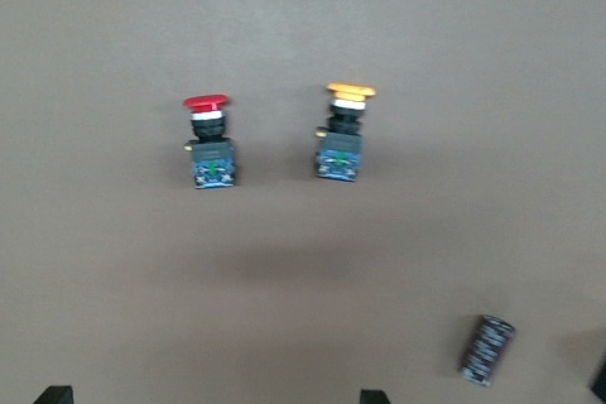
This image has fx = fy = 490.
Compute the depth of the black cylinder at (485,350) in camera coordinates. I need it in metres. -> Roughly 0.454 m.
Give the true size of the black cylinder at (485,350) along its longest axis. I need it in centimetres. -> About 6.4 cm.
